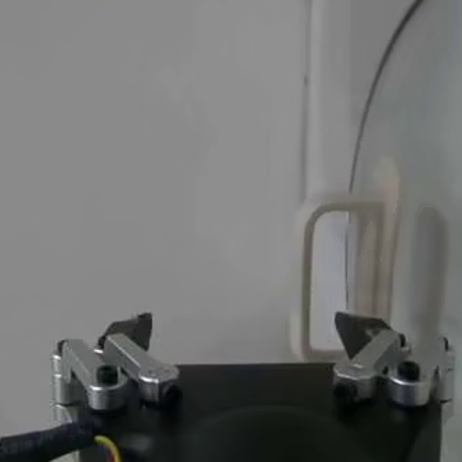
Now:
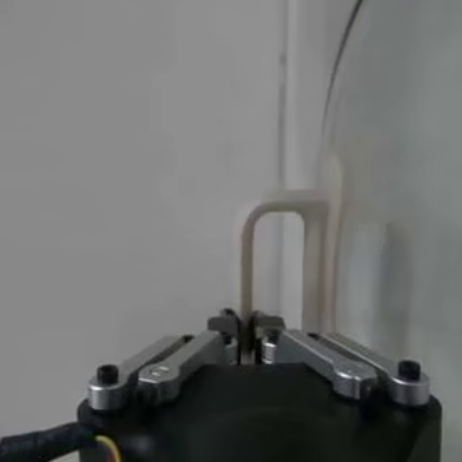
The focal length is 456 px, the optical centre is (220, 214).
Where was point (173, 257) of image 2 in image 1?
[198, 272]
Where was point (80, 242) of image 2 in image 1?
[109, 256]
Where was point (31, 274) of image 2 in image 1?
[60, 286]
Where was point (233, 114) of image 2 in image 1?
[257, 133]
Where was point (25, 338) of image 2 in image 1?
[53, 348]
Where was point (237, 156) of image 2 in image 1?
[261, 174]
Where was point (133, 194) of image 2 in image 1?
[160, 209]
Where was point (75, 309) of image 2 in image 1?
[102, 320]
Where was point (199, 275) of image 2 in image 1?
[223, 290]
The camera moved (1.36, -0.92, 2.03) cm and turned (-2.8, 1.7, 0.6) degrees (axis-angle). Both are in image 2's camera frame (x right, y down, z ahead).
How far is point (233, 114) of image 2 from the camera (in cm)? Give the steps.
In image 1: (257, 133)
Lens distortion: small
With the camera's turn undone = (257, 133) rotated by (2.8, -1.7, -0.6) degrees = (243, 110)
Parallax in x = 243 - 233 = 10 px
Pixels from centre = 243 - 220 = 23 px
Depth = (focal length * move right - pixels from centre * move ahead) / parallax = (456 * 1.36 - 23 * 2.03) / 10 = (620.16 - 46.69) / 10 = 573.47 / 10 = 57.3 cm
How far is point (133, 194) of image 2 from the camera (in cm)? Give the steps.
In image 1: (160, 209)
Lens distortion: small
With the camera's turn undone = (160, 209) rotated by (2.8, -1.7, -0.6) degrees = (146, 187)
Parallax in x = 146 - 133 = 13 px
Pixels from centre = 146 - 220 = -74 px
Depth = (focal length * move right - pixels from centre * move ahead) / parallax = (456 * 1.36 - (-74) * 2.03) / 13 = (620.16 - (-150.22)) / 13 = 770.38 / 13 = 59.3 cm
